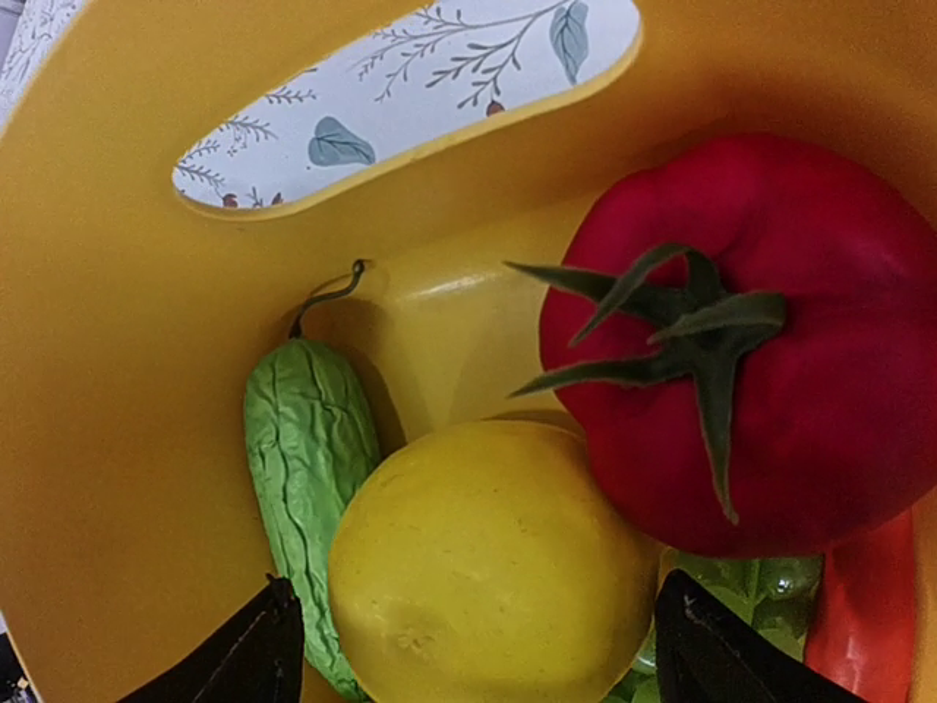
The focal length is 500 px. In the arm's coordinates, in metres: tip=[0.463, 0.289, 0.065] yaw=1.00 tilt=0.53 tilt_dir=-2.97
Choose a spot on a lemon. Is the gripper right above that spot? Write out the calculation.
Lemon: pixel (489, 582)
Where the gripper would land: (477, 603)
Offset right in the picture ≈ 0.008 m
Offset up in the picture ≈ 0.013 m
Picture right, in the arm's axes = (cos(yaw), sin(yaw)) = (cos(1.00), sin(1.00)) = (0.540, 0.841)
Picture up, in the arm's axes = (-sin(yaw), cos(yaw)) = (-0.841, 0.540)
Move = offset right · picture right + offset up · picture up = 0.008 · (0.540, 0.841) + 0.013 · (-0.841, 0.540) = (-0.007, 0.014) m
New position = tip + move = (0.463, 0.289) + (-0.007, 0.014) = (0.456, 0.303) m
Length of the move = √((-0.007)² + 0.014²) = 0.016 m
Lined up (within 0.02 m)? 0.016 < 0.02, so yes
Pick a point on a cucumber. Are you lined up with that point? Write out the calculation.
Cucumber: pixel (311, 435)
Where the gripper would land: (477, 603)
Offset right in the picture ≈ -0.054 m
Offset up in the picture ≈ 0.028 m
Picture right, in the arm's axes = (cos(yaw), sin(yaw)) = (cos(1.00), sin(1.00)) = (0.540, 0.841)
Picture up, in the arm's axes = (-sin(yaw), cos(yaw)) = (-0.841, 0.540)
Move = offset right · picture right + offset up · picture up = -0.054 · (0.540, 0.841) + 0.028 · (-0.841, 0.540) = (-0.053, -0.030) m
New position = tip + move = (0.463, 0.289) + (-0.053, -0.030) = (0.410, 0.259) m
Length of the move = √((-0.053)² + (-0.030)²) = 0.061 m
Lined up (within 0.02 m)? 0.061 ≥ 0.02, so no
